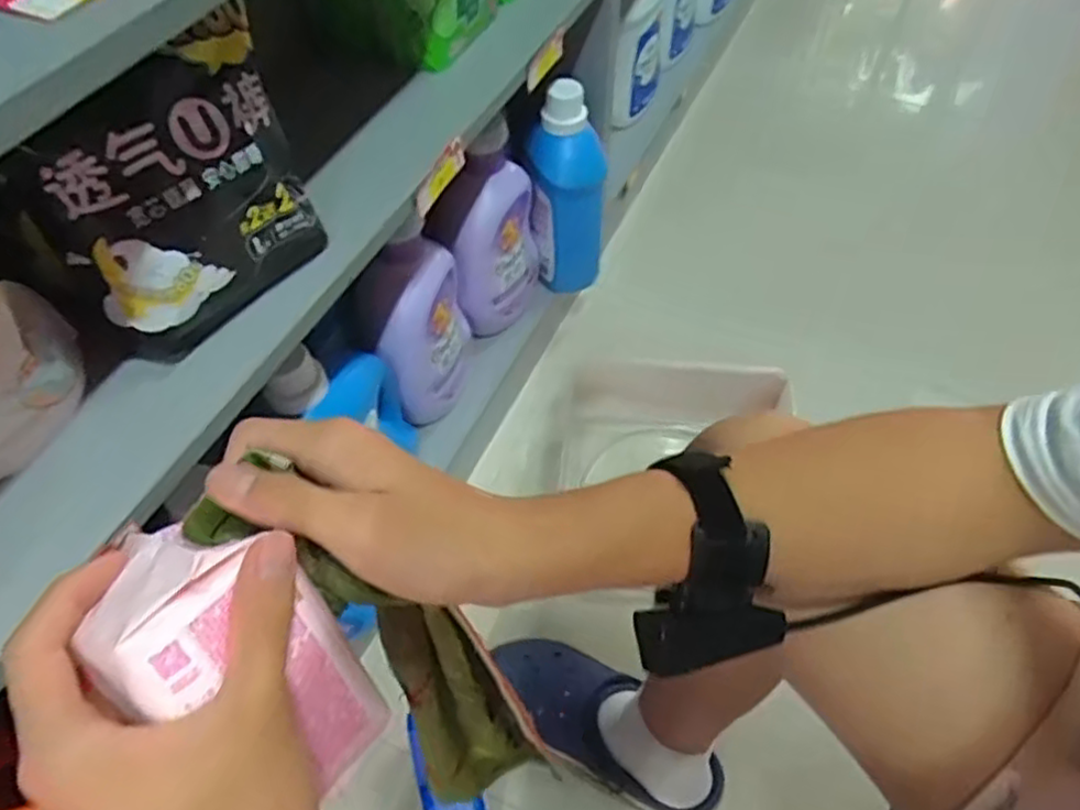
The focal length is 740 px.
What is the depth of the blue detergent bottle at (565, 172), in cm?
106.4
